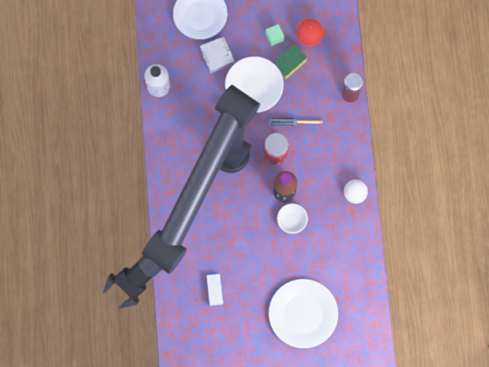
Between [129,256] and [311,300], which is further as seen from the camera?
[129,256]

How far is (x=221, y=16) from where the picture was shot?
3902mm

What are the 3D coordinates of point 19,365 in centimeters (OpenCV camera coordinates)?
(-74.2, 59.8, 439.5)

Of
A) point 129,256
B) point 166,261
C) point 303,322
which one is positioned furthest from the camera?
point 129,256

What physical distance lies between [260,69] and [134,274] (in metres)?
0.766

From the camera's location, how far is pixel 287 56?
12.651ft

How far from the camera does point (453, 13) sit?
183.66 inches

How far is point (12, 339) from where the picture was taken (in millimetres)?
4413

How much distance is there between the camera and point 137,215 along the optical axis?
14.782 ft

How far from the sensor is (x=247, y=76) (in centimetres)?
387.2

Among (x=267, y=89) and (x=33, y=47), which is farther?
(x=33, y=47)

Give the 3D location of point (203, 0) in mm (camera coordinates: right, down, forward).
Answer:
(-120, -538, 3922)

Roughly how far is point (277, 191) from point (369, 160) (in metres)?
0.308

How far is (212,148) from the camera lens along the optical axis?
341.2cm

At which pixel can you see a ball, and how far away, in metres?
[355, 191], 3.734 metres

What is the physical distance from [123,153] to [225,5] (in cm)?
85.2

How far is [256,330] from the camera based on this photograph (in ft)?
12.185

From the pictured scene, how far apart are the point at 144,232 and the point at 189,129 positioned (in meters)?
0.748
